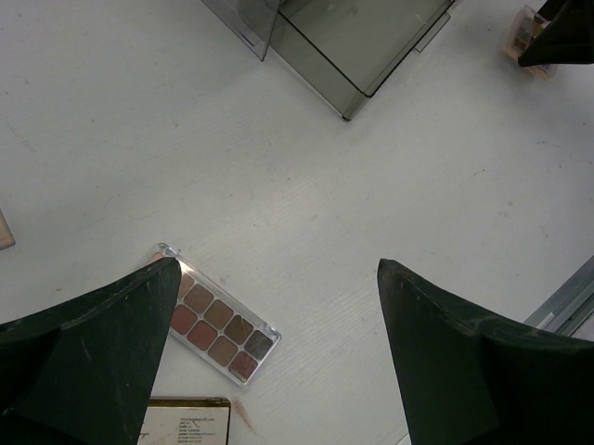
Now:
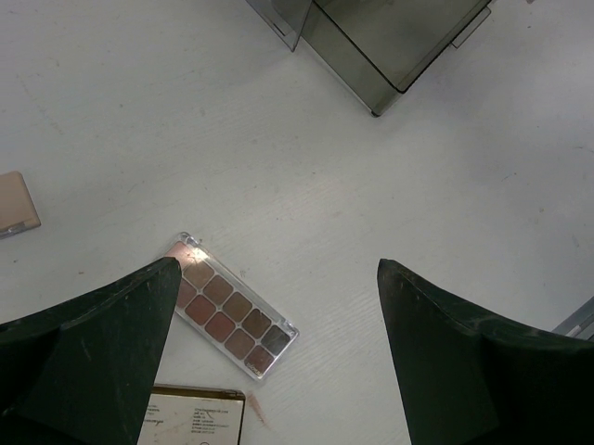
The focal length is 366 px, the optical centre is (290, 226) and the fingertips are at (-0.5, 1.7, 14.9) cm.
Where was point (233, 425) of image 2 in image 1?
[220, 432]
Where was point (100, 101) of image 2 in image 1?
[72, 117]
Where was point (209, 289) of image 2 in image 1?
[189, 298]
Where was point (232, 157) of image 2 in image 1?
[207, 166]
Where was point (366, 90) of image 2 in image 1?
[335, 96]
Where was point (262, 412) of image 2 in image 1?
[248, 417]
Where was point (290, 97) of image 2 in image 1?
[261, 106]
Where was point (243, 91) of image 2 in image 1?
[215, 101]
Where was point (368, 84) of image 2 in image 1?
[337, 90]
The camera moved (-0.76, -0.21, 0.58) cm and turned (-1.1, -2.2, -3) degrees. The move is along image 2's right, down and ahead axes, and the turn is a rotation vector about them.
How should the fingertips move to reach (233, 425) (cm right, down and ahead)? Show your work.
In image 1: (220, 432)
Lens distortion: small
Corrected for the turn = (220, 432) rotated by (1.1, 2.2, 3) degrees = (225, 418)
Disparity in x = 225 − 233 = -8 px, too small to triangulate
Depth ≈ 27.5 cm
Right of the camera = (x − centre x) × depth / focal length = (233 − 290) × 27.5 / 366 = -4.3 cm
Down from the camera = (y − centre y) × depth / focal length = (425 − 226) × 27.5 / 366 = 15.0 cm
From the fingertips = (right, down, depth) − fingertips = (-4.3, 15.0, 27.5) − (-0.5, 1.7, 14.9) = (-3.8, 13.3, 12.6) cm
Between the fingers? no
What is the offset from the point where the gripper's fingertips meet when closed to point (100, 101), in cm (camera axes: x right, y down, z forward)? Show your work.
In image 1: (72, 117)
Lens distortion: small
Corrected for the turn = (72, 117) rotated by (1.1, 2.2, 3) degrees = (95, 101)
Disparity in x = 95 − 100 = -5 px, too small to triangulate
Depth ≈ 31.2 cm
Right of the camera ≈ -16.3 cm
Down from the camera ≈ -10.8 cm
From the fingertips = (right, down, depth) − fingertips = (-16.3, -10.8, 31.2) − (-0.5, 1.7, 14.9) = (-15.8, -12.5, 16.3) cm
Between the fingers? no
